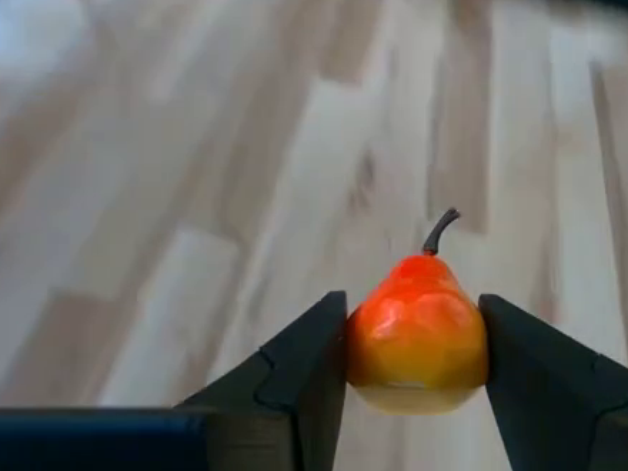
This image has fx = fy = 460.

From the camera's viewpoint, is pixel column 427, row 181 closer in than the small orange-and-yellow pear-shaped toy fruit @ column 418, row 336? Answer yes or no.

no

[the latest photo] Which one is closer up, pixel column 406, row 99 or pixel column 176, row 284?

pixel column 176, row 284

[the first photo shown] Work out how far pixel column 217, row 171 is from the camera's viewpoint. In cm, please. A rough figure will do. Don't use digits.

twenty-nine centimetres

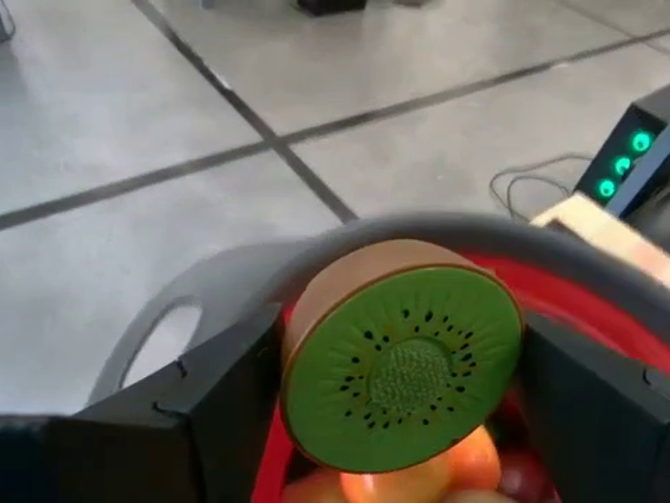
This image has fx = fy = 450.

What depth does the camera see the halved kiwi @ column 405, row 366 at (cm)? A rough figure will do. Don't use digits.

eight centimetres

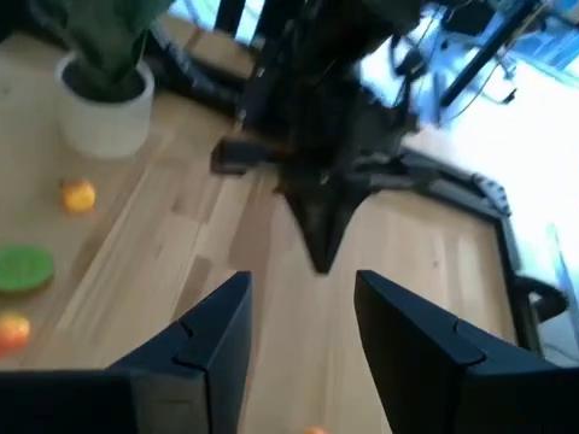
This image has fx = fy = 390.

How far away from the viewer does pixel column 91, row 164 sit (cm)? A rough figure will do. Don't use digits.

forty-two centimetres

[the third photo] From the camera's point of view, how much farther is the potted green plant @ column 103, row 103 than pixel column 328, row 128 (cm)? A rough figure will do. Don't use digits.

ten centimetres

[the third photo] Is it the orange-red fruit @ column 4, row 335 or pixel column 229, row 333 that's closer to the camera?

pixel column 229, row 333

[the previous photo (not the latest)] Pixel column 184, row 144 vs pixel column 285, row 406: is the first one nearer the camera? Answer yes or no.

no

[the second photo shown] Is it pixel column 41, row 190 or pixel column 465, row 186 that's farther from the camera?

pixel column 465, row 186

